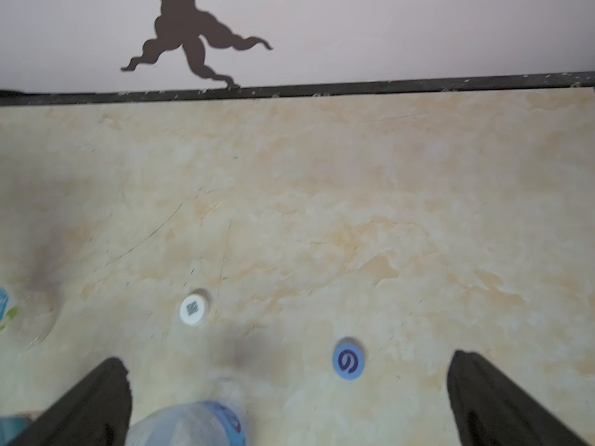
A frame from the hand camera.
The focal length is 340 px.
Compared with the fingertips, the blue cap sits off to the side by 0.055 m right.
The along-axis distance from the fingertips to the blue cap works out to 0.163 m.
